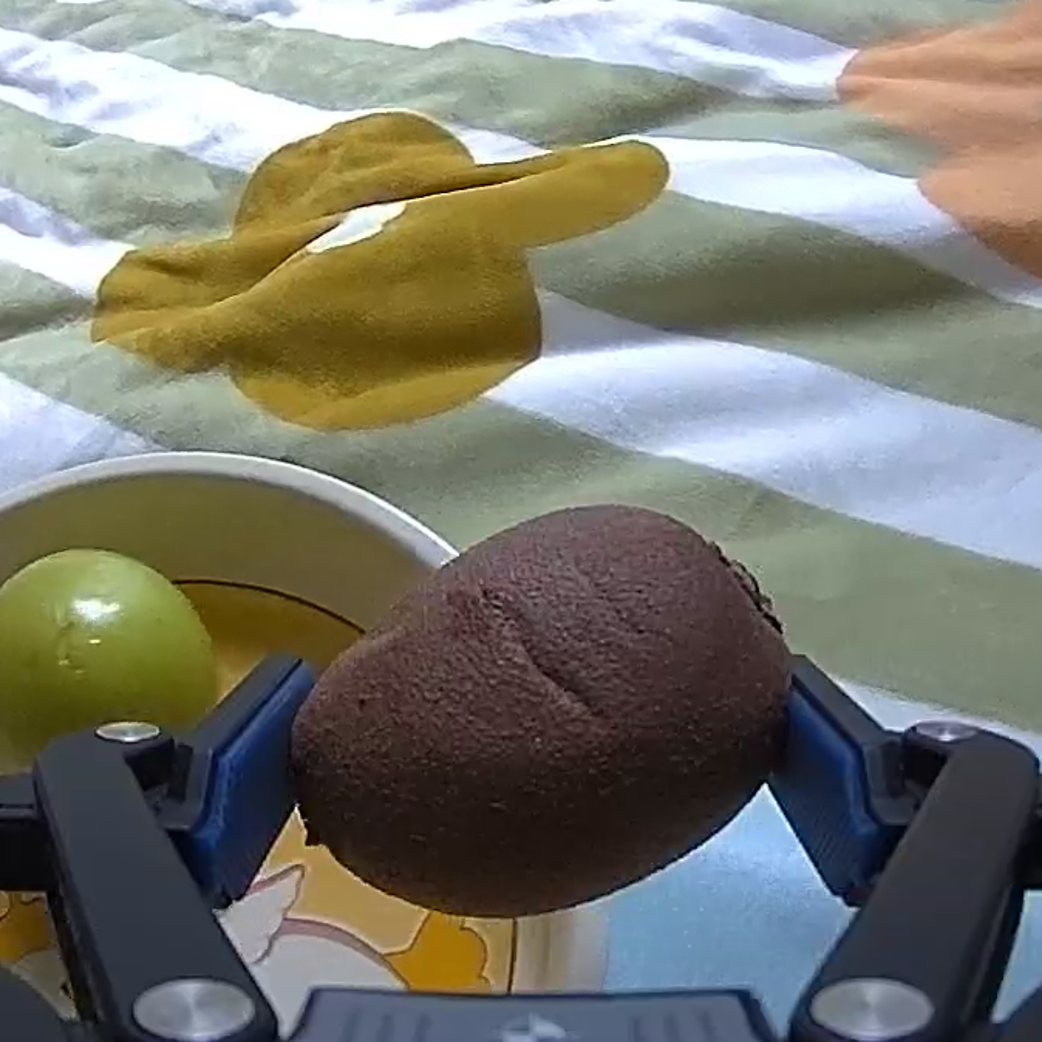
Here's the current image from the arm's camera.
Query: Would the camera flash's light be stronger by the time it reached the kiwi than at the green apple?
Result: yes
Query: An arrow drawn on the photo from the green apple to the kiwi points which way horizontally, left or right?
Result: right
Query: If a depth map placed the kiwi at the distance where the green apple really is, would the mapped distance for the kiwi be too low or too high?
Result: too high
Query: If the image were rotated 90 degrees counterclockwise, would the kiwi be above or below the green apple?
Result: above
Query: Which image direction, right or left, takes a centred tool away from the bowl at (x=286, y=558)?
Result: right
